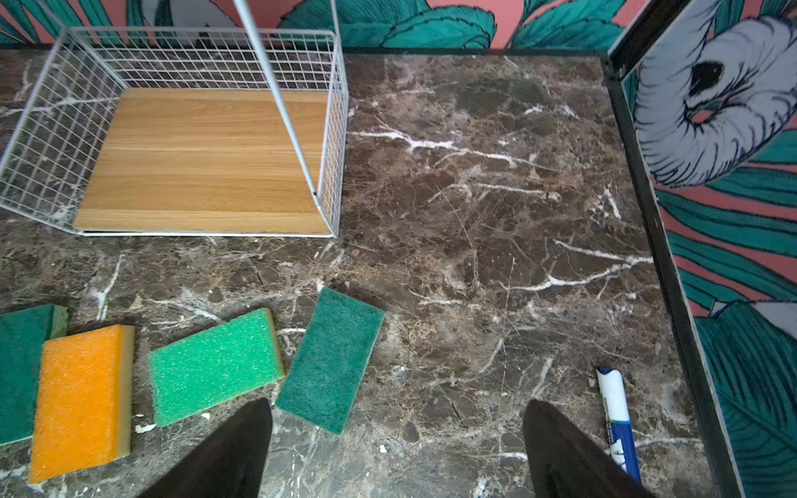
Question: For a person standing opposite the camera and facing it, which side of the green sponge at (328, 369) is the orange sponge at (81, 428) on from their point of view, left or right?
Answer: Right

Question: If the green sponge at (328, 369) had been mistakenly moved to exactly where the orange sponge at (81, 428) is, which way would it need to go back in the image, right or left?
Answer: Right

